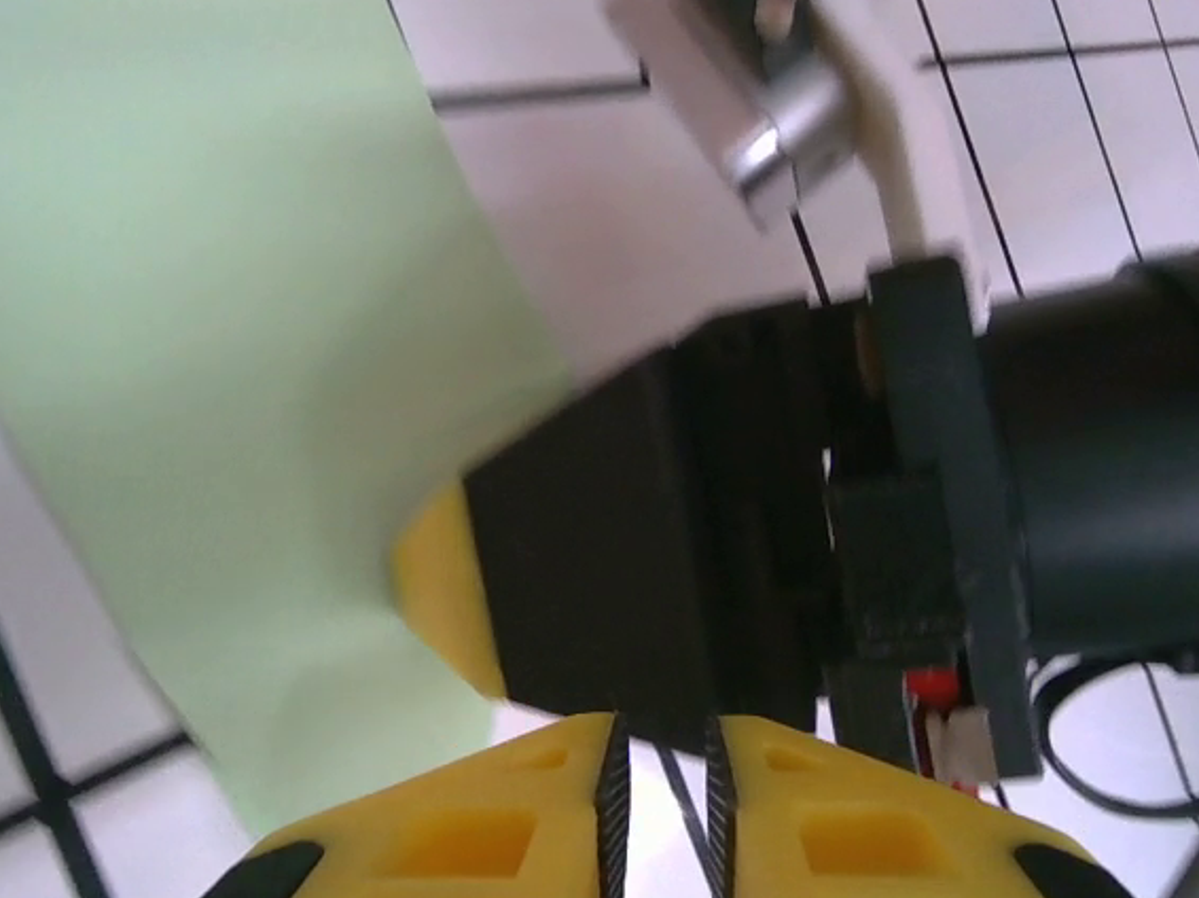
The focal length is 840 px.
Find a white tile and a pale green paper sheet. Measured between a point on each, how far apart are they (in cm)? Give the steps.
White tile: pixel (164, 833), depth ≈ 13.1 cm
Pale green paper sheet: pixel (263, 325), depth ≈ 15.1 cm
Difference in the image plane ≈ 8.3 cm
Depth difference = 15.1 - 13.1 = 2.0 cm
Total distance = sqrt(difference in the image plane^2 + depth difference^2) = sqrt(8.3^2 + 2.0^2) = 8.5 cm
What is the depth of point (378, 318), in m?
0.163
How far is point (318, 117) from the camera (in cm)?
16.3
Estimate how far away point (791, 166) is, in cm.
13.1
